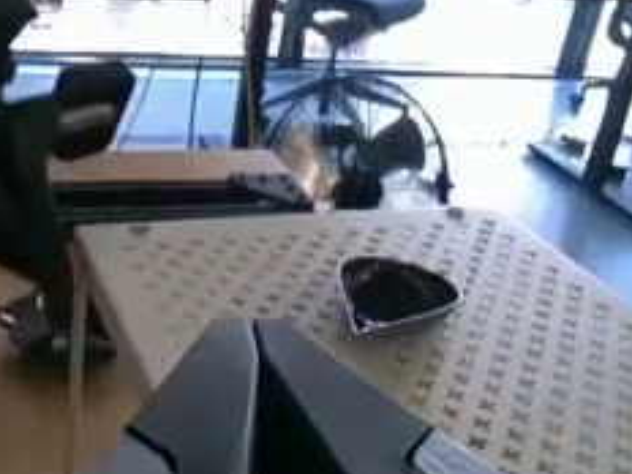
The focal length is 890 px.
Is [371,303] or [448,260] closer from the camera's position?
[371,303]

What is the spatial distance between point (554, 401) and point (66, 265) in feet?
0.636

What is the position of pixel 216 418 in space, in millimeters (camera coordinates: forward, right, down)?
(77, -9, 16)

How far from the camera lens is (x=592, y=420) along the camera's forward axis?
0.325m

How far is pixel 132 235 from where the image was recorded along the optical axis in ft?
1.261

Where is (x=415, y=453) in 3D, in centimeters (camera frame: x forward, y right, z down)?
(7.3, 0.7, 1.7)

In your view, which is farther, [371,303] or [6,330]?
[6,330]

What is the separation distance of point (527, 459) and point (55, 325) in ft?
1.113

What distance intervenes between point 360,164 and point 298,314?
81.90 inches

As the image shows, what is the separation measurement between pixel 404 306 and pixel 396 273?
2.3cm

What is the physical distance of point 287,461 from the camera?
84 millimetres

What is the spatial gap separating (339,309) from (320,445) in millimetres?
285

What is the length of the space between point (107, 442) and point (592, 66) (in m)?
3.958

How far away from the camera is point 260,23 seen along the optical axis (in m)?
2.731

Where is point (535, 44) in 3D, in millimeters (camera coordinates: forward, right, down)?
(3968, 926, -835)

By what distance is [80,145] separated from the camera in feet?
1.421

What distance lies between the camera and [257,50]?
9.039 ft

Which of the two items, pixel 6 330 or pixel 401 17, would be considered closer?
pixel 6 330

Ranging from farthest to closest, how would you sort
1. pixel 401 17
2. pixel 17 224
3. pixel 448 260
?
pixel 401 17 > pixel 448 260 > pixel 17 224

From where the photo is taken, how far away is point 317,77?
347.6 centimetres

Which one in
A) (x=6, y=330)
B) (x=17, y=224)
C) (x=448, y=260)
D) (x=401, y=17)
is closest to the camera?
(x=17, y=224)

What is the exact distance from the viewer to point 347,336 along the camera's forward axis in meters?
0.345

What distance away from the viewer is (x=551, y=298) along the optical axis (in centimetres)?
40.0
